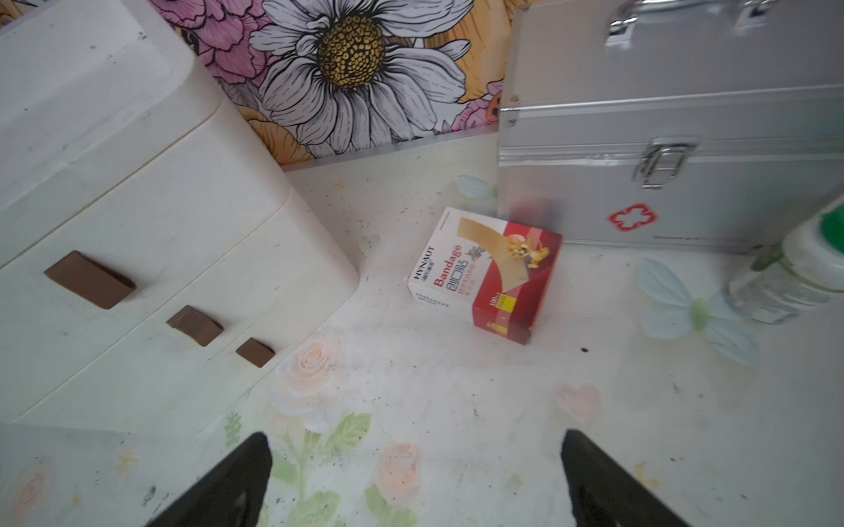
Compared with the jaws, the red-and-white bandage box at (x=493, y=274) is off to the right.
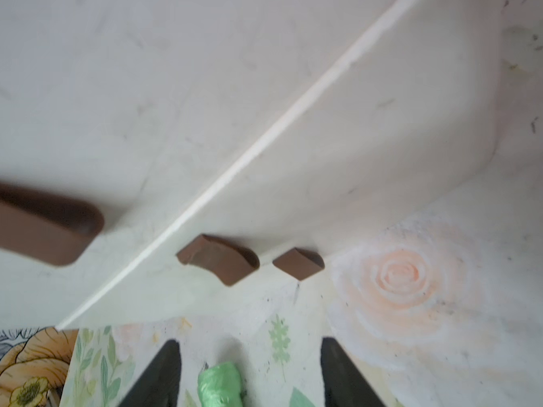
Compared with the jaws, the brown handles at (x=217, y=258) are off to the left.
